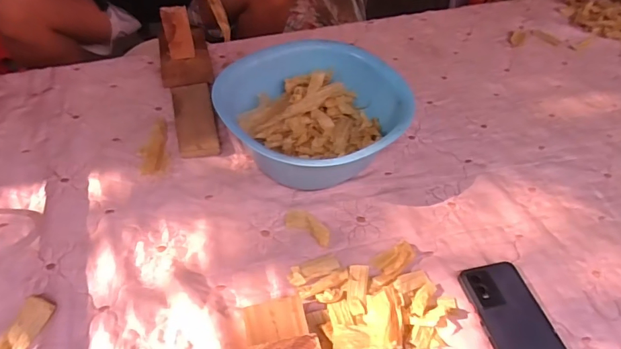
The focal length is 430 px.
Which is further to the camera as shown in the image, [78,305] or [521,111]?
[521,111]

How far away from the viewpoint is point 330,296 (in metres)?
0.515

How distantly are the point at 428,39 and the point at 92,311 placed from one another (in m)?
0.787

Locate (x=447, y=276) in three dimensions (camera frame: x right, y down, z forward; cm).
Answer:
(17.6, 13.1, 55.3)

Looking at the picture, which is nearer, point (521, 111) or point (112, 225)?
point (112, 225)

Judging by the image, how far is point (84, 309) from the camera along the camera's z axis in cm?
50.2

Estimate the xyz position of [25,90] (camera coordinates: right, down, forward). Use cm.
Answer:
(-49.6, -14.7, 75.3)

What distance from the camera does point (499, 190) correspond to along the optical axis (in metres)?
0.649

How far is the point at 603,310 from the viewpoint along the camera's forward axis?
53.2 centimetres

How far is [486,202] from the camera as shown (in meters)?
0.636

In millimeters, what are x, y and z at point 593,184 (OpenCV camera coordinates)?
(438, 15, 671)

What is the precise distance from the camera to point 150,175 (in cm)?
63.7

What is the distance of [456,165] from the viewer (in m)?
0.681

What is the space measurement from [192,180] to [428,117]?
411mm

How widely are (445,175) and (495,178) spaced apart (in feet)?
0.250

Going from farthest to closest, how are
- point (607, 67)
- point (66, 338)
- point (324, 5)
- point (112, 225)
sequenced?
point (324, 5), point (607, 67), point (112, 225), point (66, 338)

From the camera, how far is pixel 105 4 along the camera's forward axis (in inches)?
39.53

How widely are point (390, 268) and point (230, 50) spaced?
54.0 centimetres

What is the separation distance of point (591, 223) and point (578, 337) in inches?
7.20

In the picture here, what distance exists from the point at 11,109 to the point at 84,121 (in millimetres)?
131

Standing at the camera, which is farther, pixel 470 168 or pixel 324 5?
pixel 324 5

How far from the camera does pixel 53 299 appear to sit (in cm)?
50.8

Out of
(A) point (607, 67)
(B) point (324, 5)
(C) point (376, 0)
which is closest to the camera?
(A) point (607, 67)
